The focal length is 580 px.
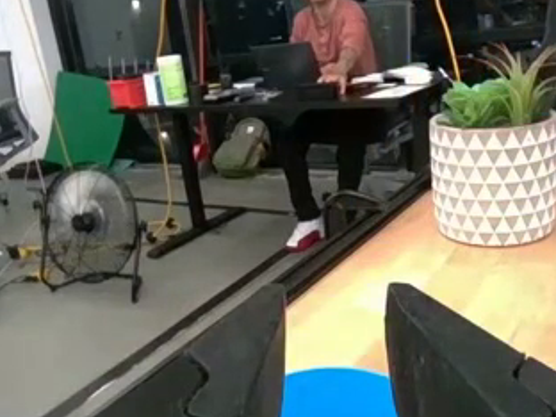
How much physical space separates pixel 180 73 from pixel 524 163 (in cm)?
204.0

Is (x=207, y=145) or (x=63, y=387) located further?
(x=207, y=145)

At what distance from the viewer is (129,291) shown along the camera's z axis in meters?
2.59

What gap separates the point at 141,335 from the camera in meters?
2.19

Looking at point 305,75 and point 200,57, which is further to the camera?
point 200,57

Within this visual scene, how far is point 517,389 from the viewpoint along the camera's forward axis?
65 mm

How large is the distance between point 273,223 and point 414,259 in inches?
103.65

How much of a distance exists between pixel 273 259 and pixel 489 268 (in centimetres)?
221.0

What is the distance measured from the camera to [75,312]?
2454 mm

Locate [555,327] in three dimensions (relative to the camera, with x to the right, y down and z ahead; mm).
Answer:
(218, 93, 448)

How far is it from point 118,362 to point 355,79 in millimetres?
1390

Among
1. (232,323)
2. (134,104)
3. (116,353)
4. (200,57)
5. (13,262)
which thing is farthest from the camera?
(200,57)

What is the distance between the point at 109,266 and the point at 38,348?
1.680 feet

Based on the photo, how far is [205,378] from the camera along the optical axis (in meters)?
0.07

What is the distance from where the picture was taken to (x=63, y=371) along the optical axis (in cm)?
201.5

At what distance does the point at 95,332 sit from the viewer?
2258 mm

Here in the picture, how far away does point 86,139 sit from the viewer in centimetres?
353.8

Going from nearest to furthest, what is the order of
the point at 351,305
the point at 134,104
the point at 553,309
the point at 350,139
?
the point at 553,309 < the point at 351,305 < the point at 350,139 < the point at 134,104

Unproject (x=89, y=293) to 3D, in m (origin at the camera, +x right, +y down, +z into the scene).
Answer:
(-0.849, 0.383, 2.615)

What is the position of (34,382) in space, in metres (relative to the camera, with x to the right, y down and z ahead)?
(-0.833, 0.596, 1.976)

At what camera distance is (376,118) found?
2140 millimetres

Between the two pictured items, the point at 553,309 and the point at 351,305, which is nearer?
the point at 553,309

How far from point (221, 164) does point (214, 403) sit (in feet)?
11.63
